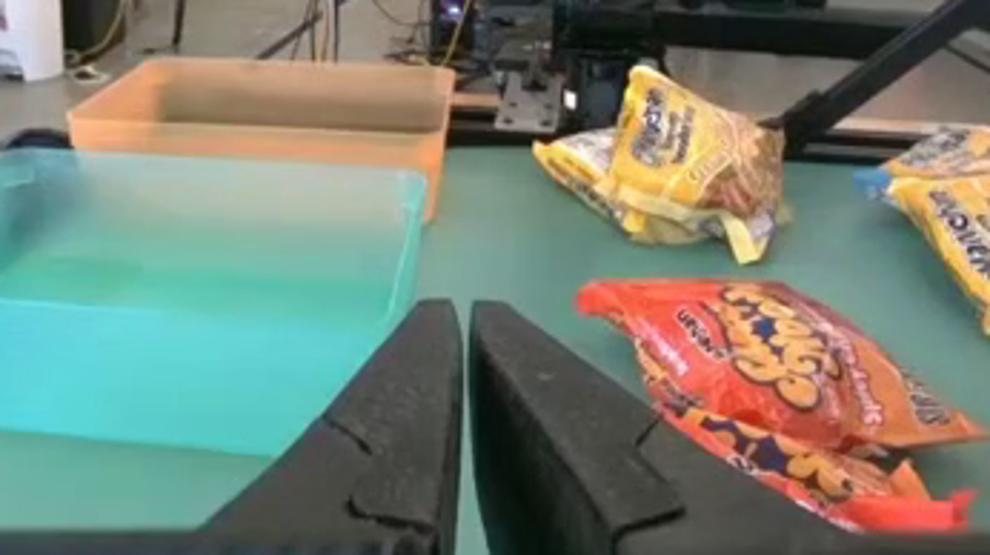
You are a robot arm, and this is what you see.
[INFO] width (the yellow packet at [699, 158]) (millimetres): 111
[INFO] nearest to cam (the yellow packet at [699, 158]|the orange-red Spicy Chicken packet at [745, 344]): orange-red Spicy Chicken packet
[INFO] dist the orange-red Spicy Chicken packet at [745, 344] to the yellow packet at [699, 158] (millimetres): 213
